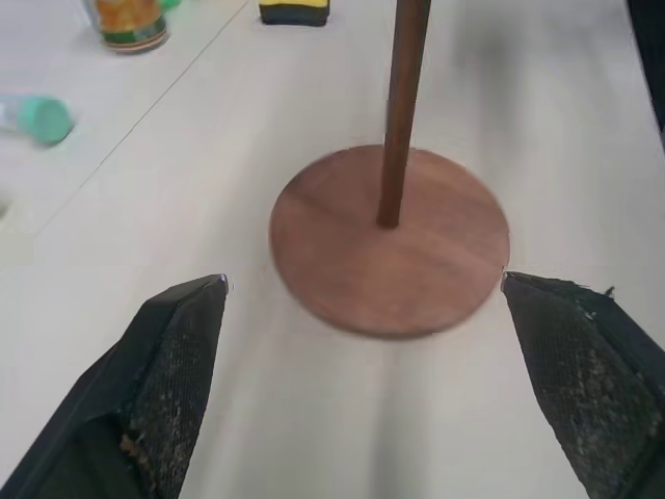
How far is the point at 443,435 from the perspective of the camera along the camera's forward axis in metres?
0.190

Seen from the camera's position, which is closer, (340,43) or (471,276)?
(471,276)

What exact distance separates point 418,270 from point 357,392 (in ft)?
0.246

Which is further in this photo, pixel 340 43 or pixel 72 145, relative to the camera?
pixel 340 43

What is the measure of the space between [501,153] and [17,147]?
15.16 inches

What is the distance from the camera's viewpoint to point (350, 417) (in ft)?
0.646

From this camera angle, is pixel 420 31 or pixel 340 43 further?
pixel 340 43

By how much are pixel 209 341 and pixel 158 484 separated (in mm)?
31

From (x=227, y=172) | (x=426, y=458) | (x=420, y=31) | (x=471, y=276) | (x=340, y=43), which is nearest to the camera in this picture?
(x=420, y=31)

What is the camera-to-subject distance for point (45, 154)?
326 mm

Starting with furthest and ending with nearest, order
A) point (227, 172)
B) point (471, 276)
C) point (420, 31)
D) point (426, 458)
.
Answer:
point (227, 172) > point (471, 276) > point (426, 458) > point (420, 31)

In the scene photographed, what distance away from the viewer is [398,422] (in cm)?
19.5

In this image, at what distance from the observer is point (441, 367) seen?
0.209 m

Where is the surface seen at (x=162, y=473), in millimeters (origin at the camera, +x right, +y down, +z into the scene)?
(-27, 35, 65)

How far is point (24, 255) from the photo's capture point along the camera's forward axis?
0.267 meters

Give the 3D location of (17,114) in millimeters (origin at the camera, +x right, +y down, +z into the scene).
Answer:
(-245, -107, 314)

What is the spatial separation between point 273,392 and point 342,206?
0.397 ft

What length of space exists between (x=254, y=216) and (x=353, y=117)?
125mm

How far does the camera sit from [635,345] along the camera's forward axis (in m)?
0.064

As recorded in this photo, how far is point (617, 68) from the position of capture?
1.192 ft

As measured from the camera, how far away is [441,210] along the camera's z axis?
25.7 cm

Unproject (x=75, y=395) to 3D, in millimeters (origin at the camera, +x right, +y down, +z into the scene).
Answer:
(-38, 21, 60)
